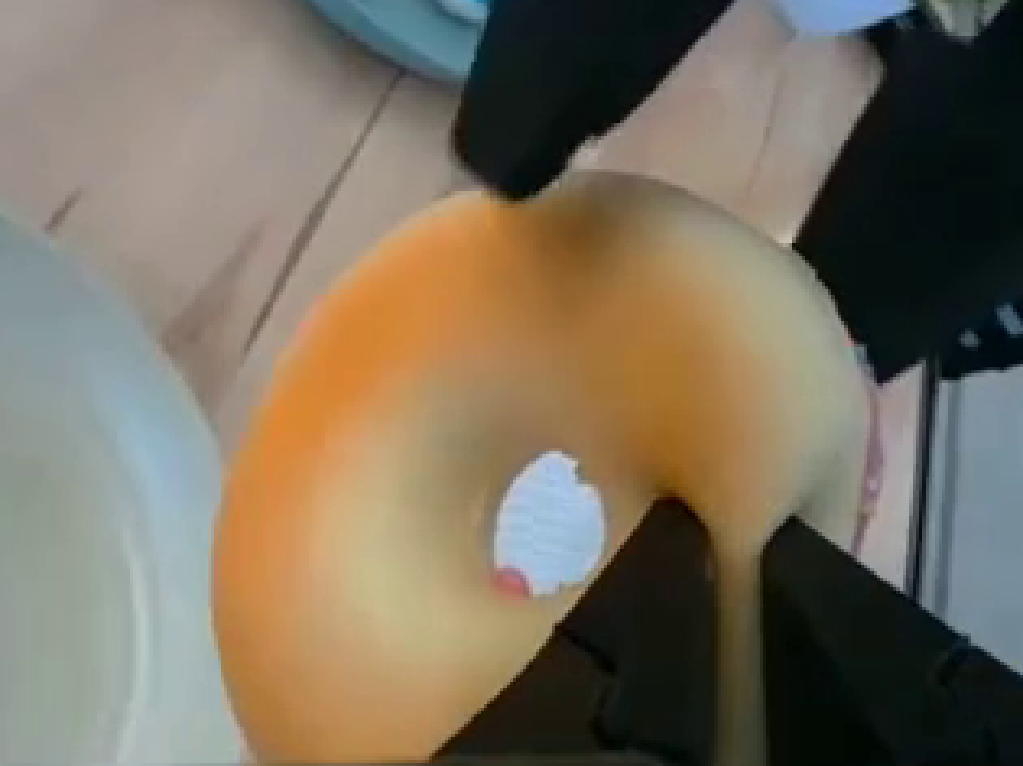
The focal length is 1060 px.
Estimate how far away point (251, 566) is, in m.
0.113
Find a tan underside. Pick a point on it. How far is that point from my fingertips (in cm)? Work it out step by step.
Where the fingertips would meet: at (743, 553), depth ≈ 11.0 cm
Tan underside: at (410, 478), depth ≈ 11.6 cm
Forward = object depth − fingertip depth = 11.6 − 11.0 = 0.6 cm
Right of the fingertips ≈ -3.6 cm
Down from the fingertips ≈ -0.7 cm
Total distance = √(forward² + right² + down²) = √(0.6² + (-3.6)² + (-0.7)²) = 3.7 cm
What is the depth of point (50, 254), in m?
0.220
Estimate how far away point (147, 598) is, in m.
0.230
